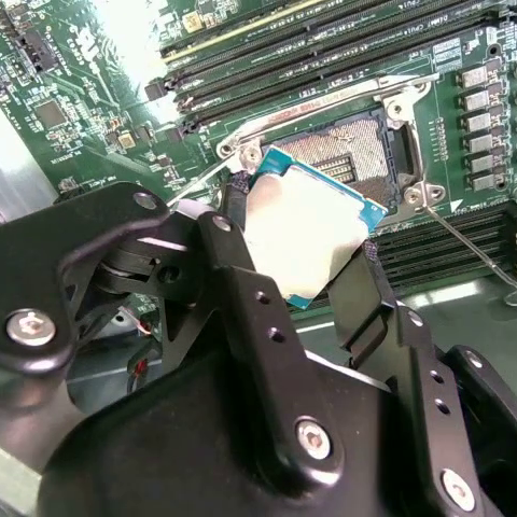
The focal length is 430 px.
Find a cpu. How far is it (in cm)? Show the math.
Location: (304, 227)
Edges: (250, 180), (346, 263)
Apparent size = sqrt((346 - 250)^2 + (263 - 180)^2) = 127 px
Actual size ≈ 4.5 cm
Depth = focal length * actual size / apparent size = 430 * 4.5 / 127 = 15.2 cm
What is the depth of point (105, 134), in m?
0.209
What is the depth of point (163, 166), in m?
0.216
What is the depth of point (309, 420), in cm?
6.5
